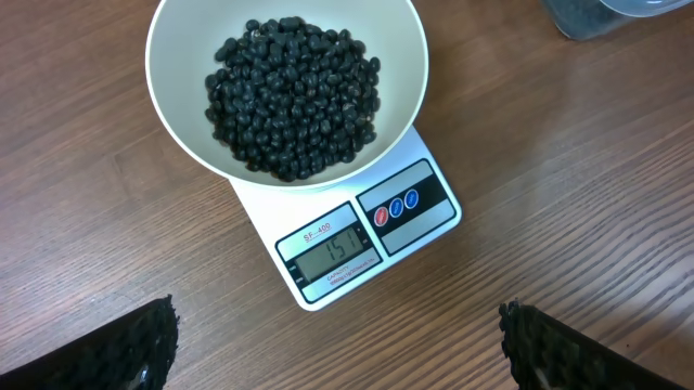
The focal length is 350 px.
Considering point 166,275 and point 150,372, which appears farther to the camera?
point 166,275

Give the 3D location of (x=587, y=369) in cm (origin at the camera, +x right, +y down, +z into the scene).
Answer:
(4.6, 3.4, 6.7)

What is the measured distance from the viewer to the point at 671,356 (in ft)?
0.986

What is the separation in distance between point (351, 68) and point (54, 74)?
0.258 m

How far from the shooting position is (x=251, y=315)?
280 millimetres

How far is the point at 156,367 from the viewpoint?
8.7cm

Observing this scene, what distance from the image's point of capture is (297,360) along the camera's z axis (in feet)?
0.911

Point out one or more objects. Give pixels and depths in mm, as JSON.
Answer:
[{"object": "white bowl", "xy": [403, 54], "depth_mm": 241}, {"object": "scale", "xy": [369, 234], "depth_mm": 280}, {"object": "display", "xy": [330, 251], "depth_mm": 274}]

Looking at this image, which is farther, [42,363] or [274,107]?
[274,107]

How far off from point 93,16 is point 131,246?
210mm

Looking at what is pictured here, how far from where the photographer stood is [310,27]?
27.1cm

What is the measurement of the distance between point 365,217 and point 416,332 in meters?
0.104

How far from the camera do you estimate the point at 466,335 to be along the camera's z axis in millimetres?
291

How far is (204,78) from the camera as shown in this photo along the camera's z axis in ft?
0.841

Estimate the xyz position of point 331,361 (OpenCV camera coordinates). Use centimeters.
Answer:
(-1.3, 13.2, 27.9)

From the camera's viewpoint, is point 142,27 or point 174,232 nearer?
point 174,232

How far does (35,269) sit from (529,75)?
0.459m

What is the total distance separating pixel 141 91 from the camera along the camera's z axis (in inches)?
11.94
